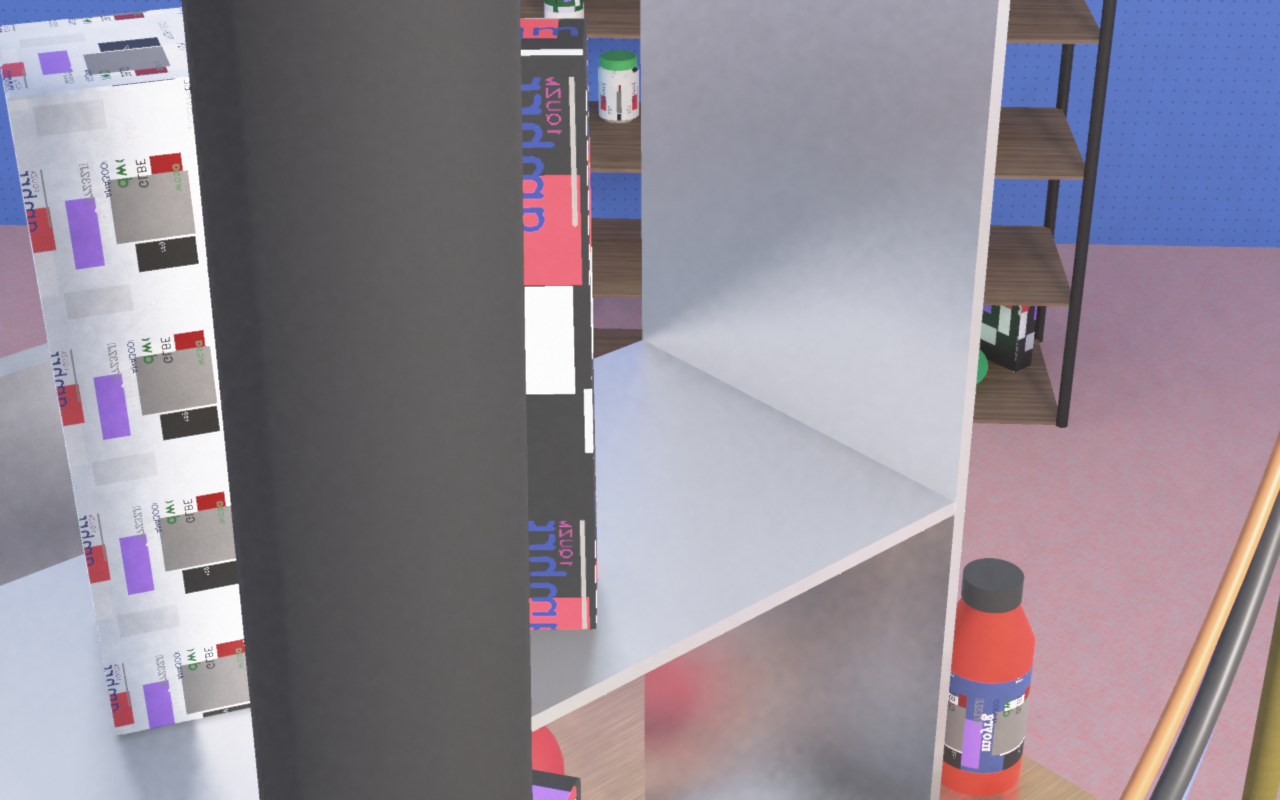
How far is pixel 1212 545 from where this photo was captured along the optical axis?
2.50 metres

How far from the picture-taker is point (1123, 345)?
9.913ft

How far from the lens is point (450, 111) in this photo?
0.35m

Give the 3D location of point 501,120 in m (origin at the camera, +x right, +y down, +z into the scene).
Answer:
(-0.027, -0.054, 0.367)

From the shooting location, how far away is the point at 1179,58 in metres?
3.21

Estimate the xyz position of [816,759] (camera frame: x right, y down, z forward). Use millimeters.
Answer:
(77, 156, 819)

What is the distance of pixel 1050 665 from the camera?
2268 mm

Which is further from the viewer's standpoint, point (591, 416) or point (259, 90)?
point (591, 416)

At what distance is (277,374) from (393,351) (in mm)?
25

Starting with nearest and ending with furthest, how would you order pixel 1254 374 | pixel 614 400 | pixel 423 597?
pixel 423 597 < pixel 614 400 < pixel 1254 374

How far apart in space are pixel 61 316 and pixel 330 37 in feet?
0.68

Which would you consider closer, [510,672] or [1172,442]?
[510,672]

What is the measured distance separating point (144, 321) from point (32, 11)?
2.98 meters

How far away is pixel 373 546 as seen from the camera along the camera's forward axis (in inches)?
15.32

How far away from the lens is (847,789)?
80.8 cm

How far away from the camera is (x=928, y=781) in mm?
764

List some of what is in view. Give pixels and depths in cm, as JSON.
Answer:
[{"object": "bottle", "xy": [988, 681], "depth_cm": 93.6}]

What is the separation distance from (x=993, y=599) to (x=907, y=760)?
6.81 inches
